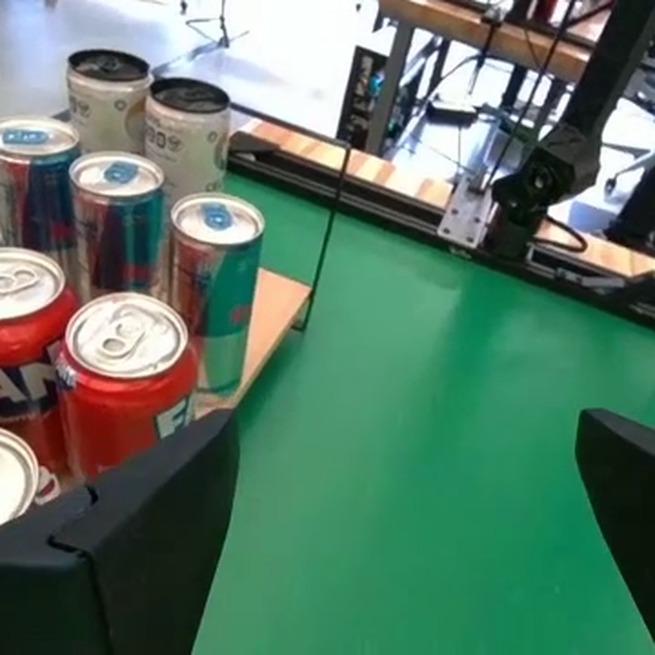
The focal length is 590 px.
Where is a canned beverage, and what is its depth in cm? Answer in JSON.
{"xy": [128, 357], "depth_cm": 26.4}
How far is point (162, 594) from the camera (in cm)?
7.6
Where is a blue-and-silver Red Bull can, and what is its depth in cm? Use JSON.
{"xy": [217, 224], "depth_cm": 33.8}
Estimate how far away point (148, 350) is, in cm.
26.8
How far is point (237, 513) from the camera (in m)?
0.407
